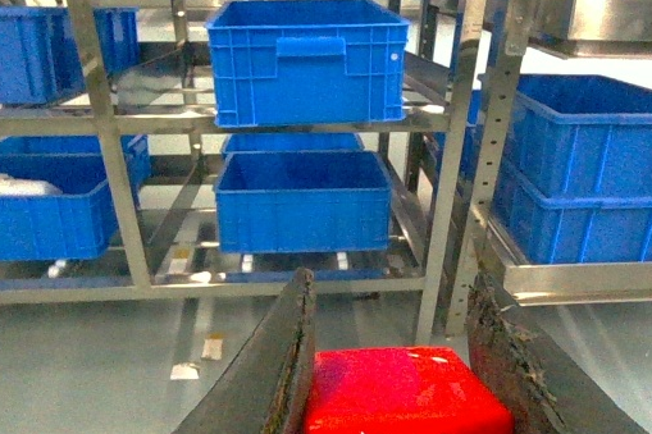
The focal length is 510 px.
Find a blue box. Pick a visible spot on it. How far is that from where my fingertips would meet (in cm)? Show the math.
Where the fingertips would meet: at (382, 293), depth ≈ 10.1 cm
Blue box: at (283, 202), depth ≈ 118.2 cm
Ahead = object depth - fingertip depth = 118.2 - 10.1 = 108.1 cm
Right of the fingertips ≈ -13.1 cm
Down from the fingertips ≈ 3.5 cm
Distance = √(ahead² + right² + down²) = √(108.1² + (-13.1)² + 3.5²) = 108.9 cm
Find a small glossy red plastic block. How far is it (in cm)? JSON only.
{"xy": [388, 409], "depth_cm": 7.7}
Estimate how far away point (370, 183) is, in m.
1.41
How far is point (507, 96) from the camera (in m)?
0.99
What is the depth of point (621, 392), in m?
1.22
